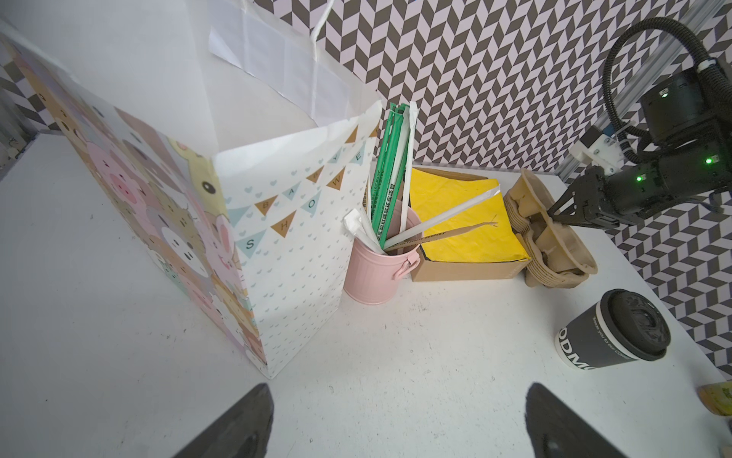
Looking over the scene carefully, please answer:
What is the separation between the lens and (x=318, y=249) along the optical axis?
0.668ft

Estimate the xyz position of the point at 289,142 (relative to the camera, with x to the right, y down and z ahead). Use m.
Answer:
(-0.046, -0.045, 0.113)

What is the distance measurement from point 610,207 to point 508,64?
35.4 cm

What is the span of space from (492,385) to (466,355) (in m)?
0.048

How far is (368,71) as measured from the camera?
46.7 centimetres

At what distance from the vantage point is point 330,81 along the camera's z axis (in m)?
0.185

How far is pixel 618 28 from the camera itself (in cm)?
53.3

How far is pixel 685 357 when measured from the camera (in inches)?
19.33

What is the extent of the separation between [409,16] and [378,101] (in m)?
0.384

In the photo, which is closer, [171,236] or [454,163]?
[171,236]

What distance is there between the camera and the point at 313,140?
0.123 meters

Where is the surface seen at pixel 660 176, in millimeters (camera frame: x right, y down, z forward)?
(324, -88, 313)

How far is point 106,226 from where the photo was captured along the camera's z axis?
1.121 feet

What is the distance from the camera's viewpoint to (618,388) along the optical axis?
41.0cm

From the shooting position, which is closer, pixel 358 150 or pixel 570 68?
pixel 358 150

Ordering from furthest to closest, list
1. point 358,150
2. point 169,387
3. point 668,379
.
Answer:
1. point 668,379
2. point 169,387
3. point 358,150

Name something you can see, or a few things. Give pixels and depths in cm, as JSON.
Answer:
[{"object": "pink cup", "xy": [376, 273], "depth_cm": 32.5}, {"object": "round black lid", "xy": [638, 329], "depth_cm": 32.0}, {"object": "paper bag", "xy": [292, 237], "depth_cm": 16.5}]

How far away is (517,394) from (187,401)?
15.66 inches
